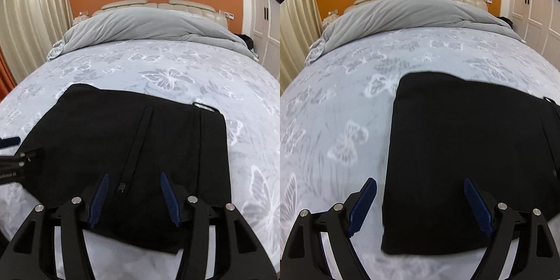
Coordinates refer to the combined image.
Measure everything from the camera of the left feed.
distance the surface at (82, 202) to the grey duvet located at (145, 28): 94.5 cm
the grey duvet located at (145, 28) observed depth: 62.6 cm
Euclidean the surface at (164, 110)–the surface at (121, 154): 9.2 cm
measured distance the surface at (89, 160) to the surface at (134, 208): 7.8 cm
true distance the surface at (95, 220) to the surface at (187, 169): 10.9 cm
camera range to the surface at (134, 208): 12.1 cm
